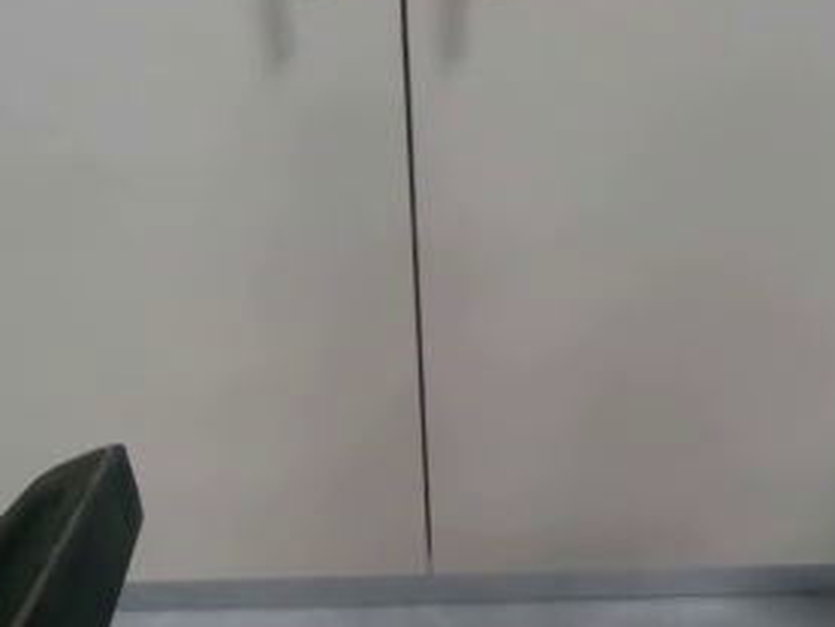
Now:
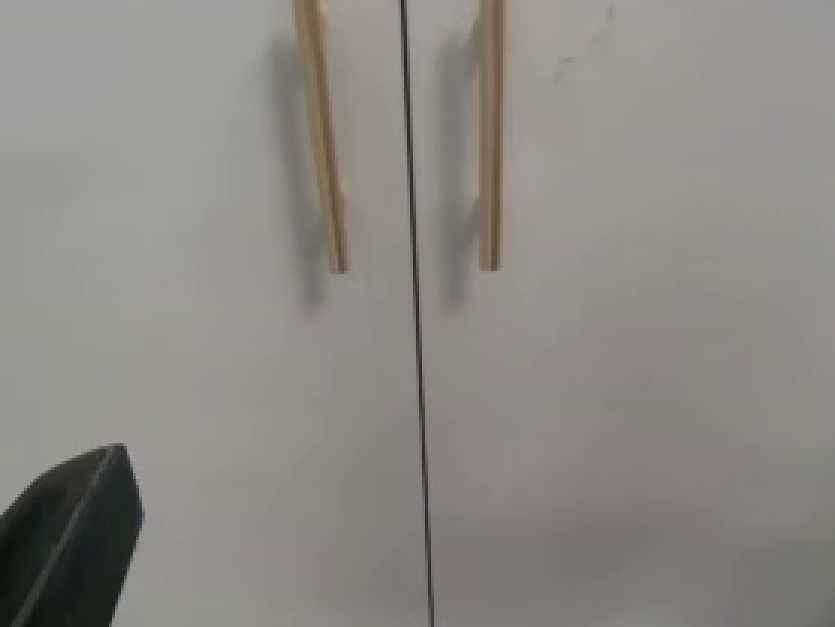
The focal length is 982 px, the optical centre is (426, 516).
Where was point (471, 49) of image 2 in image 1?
out of view
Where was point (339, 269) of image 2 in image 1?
out of view
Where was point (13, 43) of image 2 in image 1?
out of view
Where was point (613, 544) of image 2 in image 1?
[635, 397]
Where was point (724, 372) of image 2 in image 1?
[772, 150]
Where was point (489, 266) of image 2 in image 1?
out of view
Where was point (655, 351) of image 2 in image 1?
[688, 119]
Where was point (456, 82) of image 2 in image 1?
out of view
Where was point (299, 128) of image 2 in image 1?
out of view
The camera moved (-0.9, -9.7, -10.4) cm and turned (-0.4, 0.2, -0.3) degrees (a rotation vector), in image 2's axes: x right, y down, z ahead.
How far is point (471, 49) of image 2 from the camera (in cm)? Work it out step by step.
In image 1: out of view, so can't triangulate
Depth by eye ~ 43.6 cm
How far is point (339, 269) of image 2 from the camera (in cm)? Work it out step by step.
In image 1: out of view, so can't triangulate
Depth by eye ~ 51.0 cm
